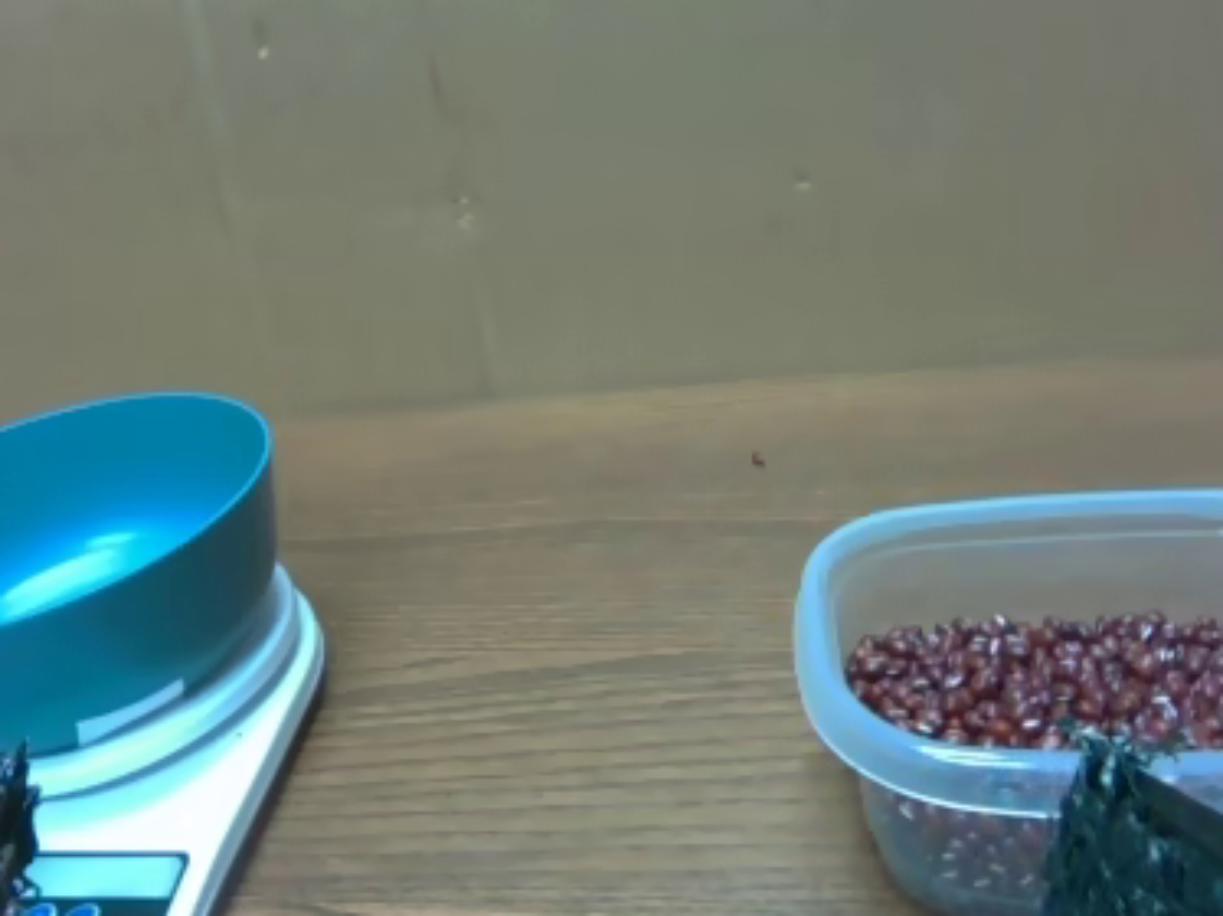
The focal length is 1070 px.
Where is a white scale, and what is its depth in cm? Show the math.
Pixel: (152, 796)
Opposite edges: (57, 755), (245, 839)
Span in the image = sqrt((245 - 57)^2 + (839 - 755)^2) = 206 px
Actual span ≈ 6.7 cm
Depth = focal length * actual span / span in the image = 1070 * 6.7 / 206 = 34.8 cm
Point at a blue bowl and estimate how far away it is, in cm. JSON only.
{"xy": [116, 502], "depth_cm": 45.0}
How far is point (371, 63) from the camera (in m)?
0.584
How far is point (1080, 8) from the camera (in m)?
0.511
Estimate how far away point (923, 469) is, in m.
0.500
